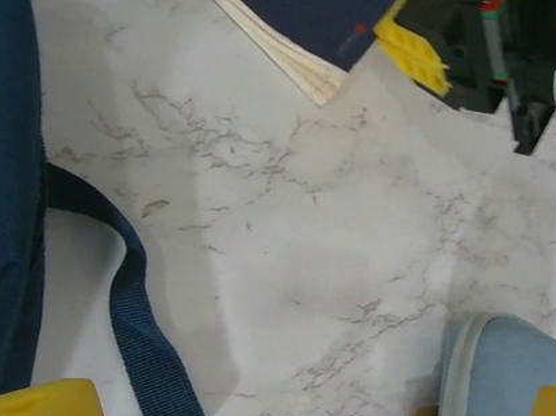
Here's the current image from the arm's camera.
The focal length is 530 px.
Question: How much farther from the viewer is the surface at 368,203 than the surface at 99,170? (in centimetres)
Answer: 7.5 centimetres behind.

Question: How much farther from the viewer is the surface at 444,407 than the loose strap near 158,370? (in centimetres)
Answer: 5.3 centimetres behind.

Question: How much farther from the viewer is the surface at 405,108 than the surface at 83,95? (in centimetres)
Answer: 11.1 centimetres behind.

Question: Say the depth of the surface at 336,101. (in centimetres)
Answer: Maybe 32.9 centimetres.

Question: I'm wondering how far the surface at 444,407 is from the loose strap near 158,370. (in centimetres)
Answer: Roughly 15.3 centimetres.

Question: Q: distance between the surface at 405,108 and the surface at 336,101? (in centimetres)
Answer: They're about 5.9 centimetres apart.

